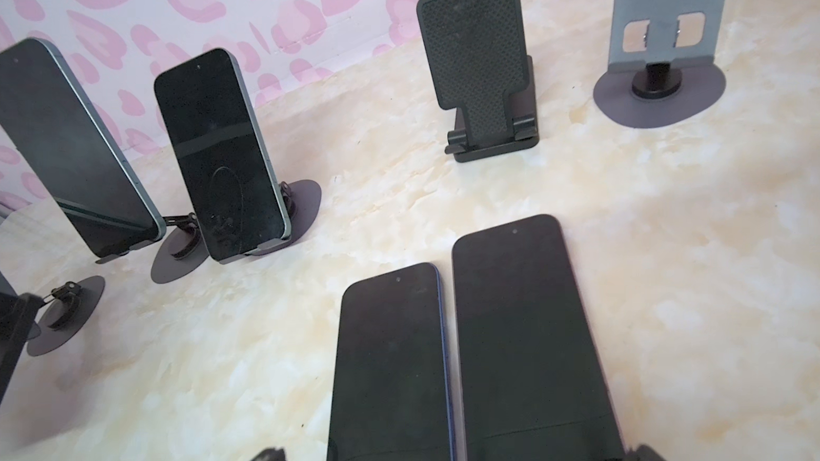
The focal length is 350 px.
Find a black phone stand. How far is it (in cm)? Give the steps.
Pixel: (467, 16)
Opposite edges: (432, 75), (528, 55)
Span in the image = sqrt((528 - 432)^2 + (75 - 55)^2) = 98 px
True span: about 6.9 cm
Depth = focal length * true span / span in the image = 350 * 6.9 / 98 = 24.6 cm
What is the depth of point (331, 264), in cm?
27.9
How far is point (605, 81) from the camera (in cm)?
29.0
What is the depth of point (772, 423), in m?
0.146
